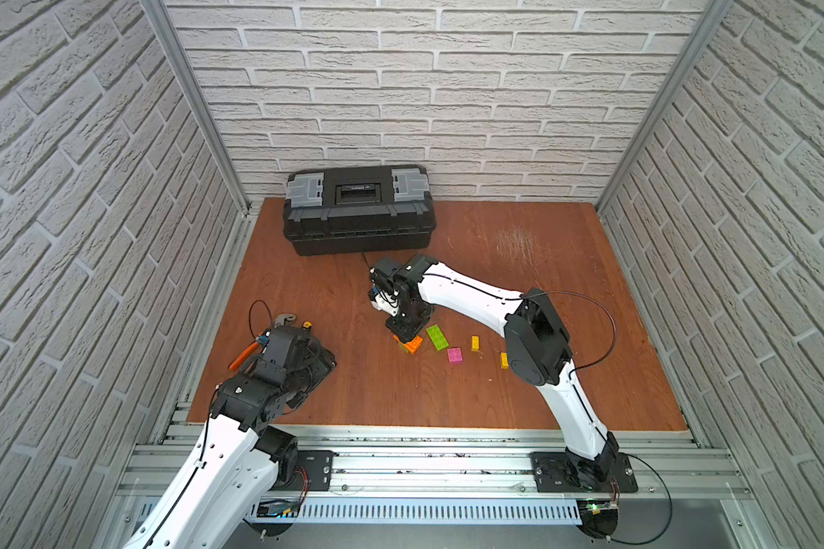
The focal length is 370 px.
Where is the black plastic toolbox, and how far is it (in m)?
(353, 211), 0.979 m
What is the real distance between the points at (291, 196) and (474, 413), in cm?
70.8
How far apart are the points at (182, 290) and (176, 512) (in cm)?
60.4
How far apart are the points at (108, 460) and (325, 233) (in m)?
0.633
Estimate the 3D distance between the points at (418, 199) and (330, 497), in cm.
69.4
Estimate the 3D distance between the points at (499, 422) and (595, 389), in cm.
24.7
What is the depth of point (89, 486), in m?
0.667
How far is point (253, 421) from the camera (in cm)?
50.8
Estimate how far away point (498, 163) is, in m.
1.147
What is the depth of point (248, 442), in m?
0.509
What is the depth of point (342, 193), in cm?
101.9
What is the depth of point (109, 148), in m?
0.689
